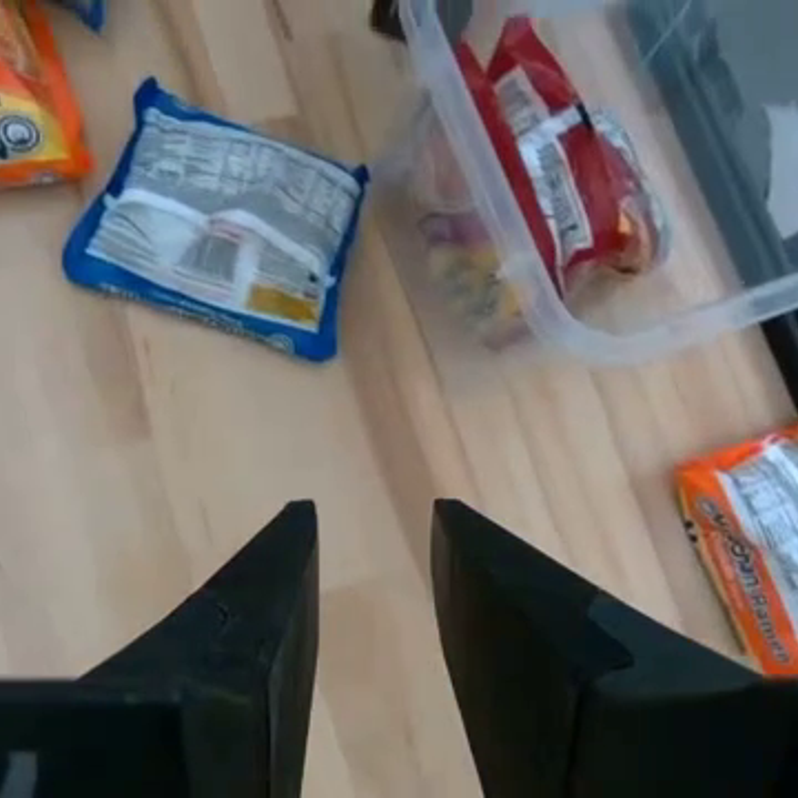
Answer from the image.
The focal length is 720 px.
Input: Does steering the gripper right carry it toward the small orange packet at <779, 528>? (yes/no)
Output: yes
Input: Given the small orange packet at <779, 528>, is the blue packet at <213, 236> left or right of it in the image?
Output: left
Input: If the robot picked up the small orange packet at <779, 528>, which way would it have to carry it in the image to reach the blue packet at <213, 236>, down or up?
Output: up
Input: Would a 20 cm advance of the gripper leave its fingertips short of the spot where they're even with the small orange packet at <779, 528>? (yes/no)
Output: yes
